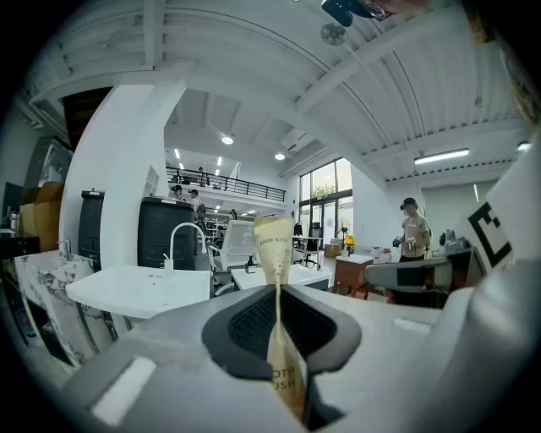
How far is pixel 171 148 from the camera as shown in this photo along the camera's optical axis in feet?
14.351

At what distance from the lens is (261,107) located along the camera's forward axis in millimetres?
1287

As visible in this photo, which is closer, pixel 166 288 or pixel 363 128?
pixel 166 288

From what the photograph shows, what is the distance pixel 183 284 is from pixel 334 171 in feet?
19.569

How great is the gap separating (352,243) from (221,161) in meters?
6.860

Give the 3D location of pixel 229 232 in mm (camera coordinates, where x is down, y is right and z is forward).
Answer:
(132, -422, 1204)

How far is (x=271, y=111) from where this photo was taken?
1336mm

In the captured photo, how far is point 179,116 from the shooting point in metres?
3.648

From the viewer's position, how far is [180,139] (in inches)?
174.14

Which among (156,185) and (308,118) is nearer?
(308,118)

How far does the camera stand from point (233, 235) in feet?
4.082

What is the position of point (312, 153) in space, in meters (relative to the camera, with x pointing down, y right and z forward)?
(-2.879, 1.745, 5.128)

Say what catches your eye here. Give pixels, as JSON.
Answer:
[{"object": "toothbrush packet", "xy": [274, 241]}]

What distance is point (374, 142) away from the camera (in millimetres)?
1746

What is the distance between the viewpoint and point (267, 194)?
22.340 feet

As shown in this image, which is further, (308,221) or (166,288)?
(308,221)

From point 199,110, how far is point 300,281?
6.361 m

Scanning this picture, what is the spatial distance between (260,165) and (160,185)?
4.884m
